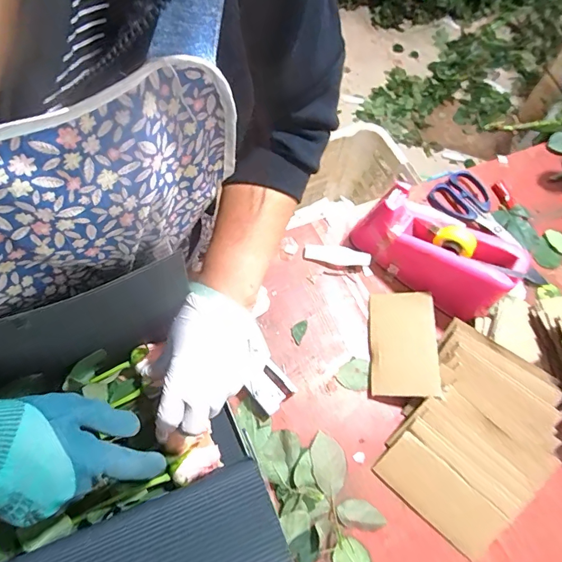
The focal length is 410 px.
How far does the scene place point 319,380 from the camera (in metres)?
0.526

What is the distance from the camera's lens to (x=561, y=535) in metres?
0.489

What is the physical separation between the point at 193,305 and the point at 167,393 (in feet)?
0.264

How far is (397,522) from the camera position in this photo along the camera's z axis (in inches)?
18.52

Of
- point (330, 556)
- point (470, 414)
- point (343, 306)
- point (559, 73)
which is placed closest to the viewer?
point (330, 556)

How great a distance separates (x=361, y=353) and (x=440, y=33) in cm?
198.3

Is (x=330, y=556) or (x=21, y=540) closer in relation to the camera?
(x=21, y=540)

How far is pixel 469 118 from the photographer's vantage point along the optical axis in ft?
5.964

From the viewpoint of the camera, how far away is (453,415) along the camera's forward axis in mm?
491

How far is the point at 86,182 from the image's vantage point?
226 mm

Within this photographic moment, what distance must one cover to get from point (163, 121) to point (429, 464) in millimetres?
455

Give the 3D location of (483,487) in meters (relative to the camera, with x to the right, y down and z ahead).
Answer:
(0.223, 0.230, 0.468)

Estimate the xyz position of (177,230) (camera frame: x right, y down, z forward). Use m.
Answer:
(-0.088, -0.042, 0.343)

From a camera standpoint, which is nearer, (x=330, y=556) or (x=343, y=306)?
(x=330, y=556)

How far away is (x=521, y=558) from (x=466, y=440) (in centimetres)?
14.2

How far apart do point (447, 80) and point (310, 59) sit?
5.983 ft

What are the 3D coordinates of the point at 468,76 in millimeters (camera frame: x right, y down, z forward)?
(828, -908, 1910)

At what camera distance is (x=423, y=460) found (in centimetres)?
48.1

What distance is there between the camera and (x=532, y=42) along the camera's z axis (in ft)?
6.492

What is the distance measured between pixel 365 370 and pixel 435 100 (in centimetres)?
166.2

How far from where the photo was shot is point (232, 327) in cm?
37.9

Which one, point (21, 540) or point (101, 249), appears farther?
point (21, 540)

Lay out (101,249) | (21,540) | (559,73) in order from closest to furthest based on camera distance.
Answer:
(101,249), (21,540), (559,73)
